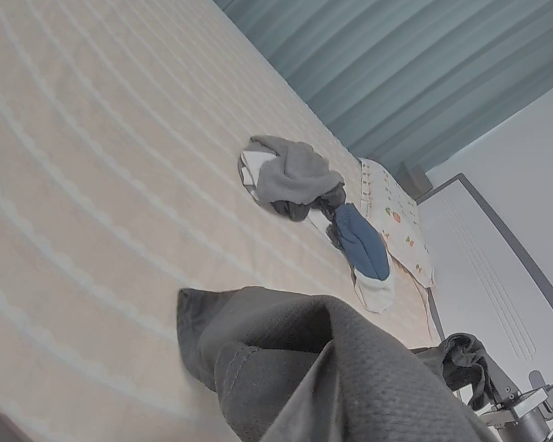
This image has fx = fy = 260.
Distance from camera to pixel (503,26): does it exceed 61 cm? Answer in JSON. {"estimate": true}
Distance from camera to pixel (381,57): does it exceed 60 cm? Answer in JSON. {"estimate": true}
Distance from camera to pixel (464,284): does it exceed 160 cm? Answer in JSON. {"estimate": false}
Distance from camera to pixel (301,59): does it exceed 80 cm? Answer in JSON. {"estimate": true}
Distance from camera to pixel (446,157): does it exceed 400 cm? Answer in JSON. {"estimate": false}
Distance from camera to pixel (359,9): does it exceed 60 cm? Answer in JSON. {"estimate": true}
